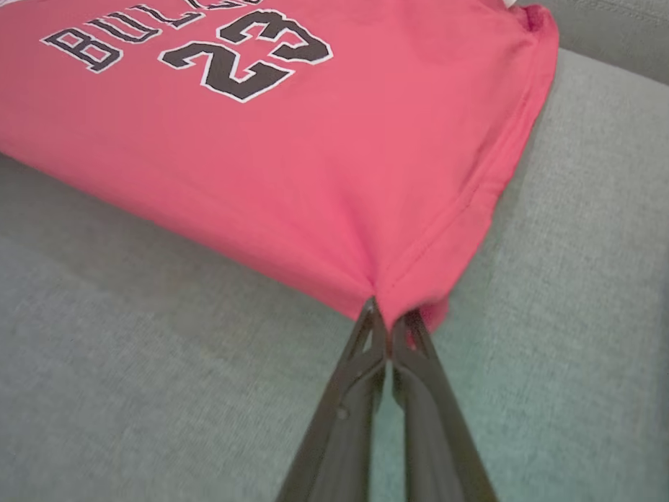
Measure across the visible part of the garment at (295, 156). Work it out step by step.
True size ≈ 26.2 cm
Opposite edges: (11, 156), (519, 156)
Size in the image = 519 - 11 = 508 px
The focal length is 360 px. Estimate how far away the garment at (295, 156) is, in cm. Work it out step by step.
Distance = focal length · true size / size in the image = 360 · 26.2 / 508 = 18.6 cm
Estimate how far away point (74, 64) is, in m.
0.202
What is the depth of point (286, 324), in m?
0.164
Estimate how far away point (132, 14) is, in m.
0.232
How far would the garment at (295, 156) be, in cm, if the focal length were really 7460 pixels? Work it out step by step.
Distance = focal length · true size / size in the image = 7460 · 26.2 / 508 = 384.7 cm
